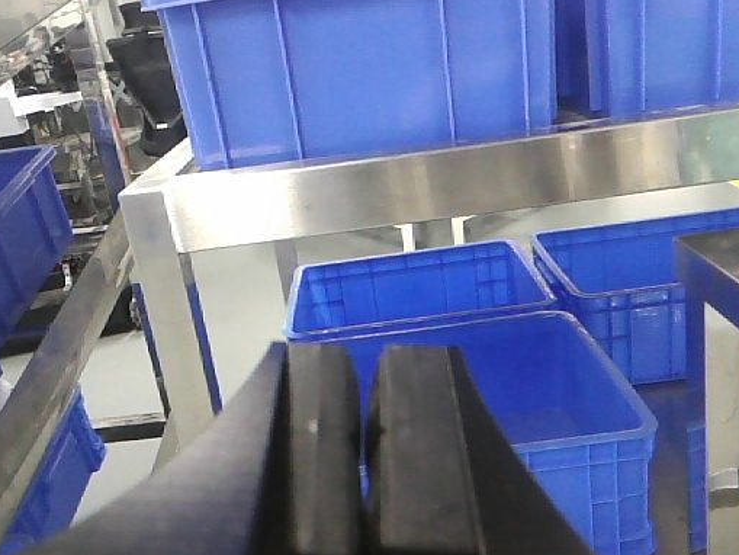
**Can you tell how far the spot at 709,119 is from the camera?**
around 57.8 centimeters

**How much distance lies between the spot at 709,119 and the steel shelf rack @ 474,179, point to point?**
around 18.9 centimeters

**Do you think the steel shelf rack @ 474,179 or the spot at 26,254 is closer to the camera?**
the steel shelf rack @ 474,179

**What distance is there between the spot at 424,496 and the spot at 545,465?**
around 75.0 centimeters

**Verify: the spot at 545,465 has smaller depth from the camera than the spot at 497,410.**
yes

